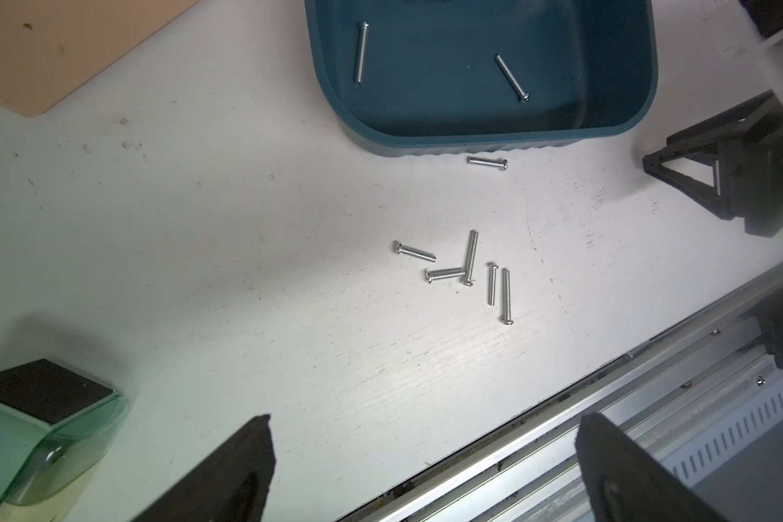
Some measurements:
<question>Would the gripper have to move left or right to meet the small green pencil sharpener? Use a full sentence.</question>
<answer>The lateral correction needed for the small green pencil sharpener is to the left.</answer>
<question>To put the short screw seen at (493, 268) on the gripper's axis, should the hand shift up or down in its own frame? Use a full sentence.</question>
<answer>For pointing at the short screw seen at (493, 268), the required vertical shift in the end effector's frame is down.</answer>
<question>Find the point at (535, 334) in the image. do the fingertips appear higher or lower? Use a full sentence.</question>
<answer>In the image, the fingertips appear lower than the point at (535, 334).</answer>
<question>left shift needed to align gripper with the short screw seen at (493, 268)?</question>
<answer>no</answer>
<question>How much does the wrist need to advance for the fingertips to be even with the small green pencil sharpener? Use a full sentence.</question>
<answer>Projected onto the approach axis, the distance from the fingertips to the small green pencil sharpener comes to 4.9 centimetres.</answer>
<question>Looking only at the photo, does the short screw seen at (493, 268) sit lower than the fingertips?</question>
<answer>No.</answer>
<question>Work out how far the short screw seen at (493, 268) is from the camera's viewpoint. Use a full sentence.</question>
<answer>Looking through the camera, the short screw seen at (493, 268) is about 26.7 centimetres away.</answer>
